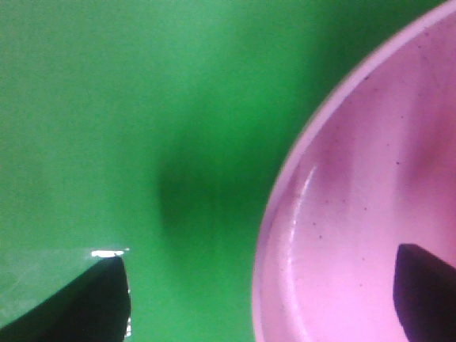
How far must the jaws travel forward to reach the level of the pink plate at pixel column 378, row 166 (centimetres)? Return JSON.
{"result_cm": 3.0}
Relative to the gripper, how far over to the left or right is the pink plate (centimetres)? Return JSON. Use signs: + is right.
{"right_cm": 4.5}
